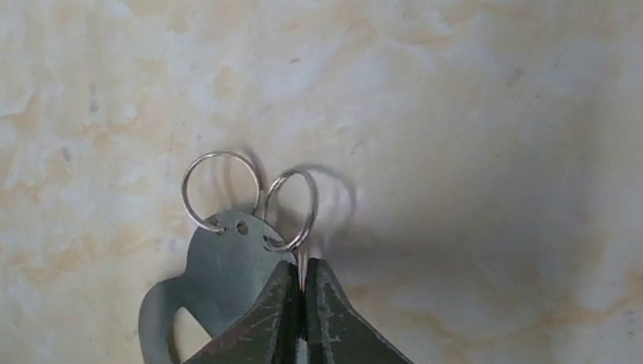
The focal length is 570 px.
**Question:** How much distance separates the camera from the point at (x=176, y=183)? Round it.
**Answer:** 18 cm.

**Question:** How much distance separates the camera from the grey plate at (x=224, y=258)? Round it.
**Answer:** 17 cm.

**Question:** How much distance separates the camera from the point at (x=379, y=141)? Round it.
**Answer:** 14 cm.

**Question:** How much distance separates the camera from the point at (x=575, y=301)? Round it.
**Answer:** 12 cm.

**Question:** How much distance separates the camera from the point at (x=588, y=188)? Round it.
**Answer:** 12 cm.

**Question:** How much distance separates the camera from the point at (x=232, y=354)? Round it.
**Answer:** 9 cm.

